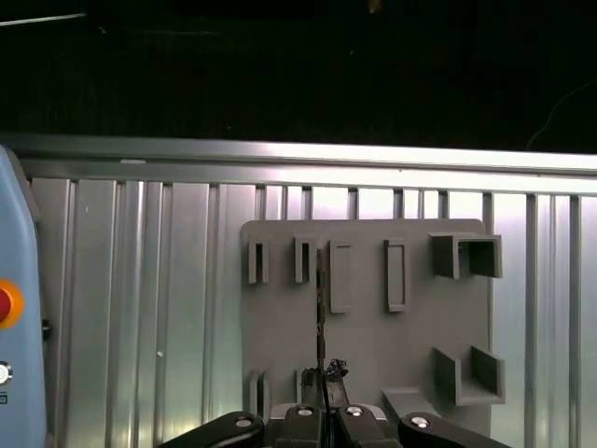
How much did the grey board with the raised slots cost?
The photo can't show what the board cost, so I can't tell.

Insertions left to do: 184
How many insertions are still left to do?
184 insertions

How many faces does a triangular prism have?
Five faces

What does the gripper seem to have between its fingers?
Something thin and dark, unclear what

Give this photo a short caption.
Gripper over a grey fixture board

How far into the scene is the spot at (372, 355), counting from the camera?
around 12.1 inches

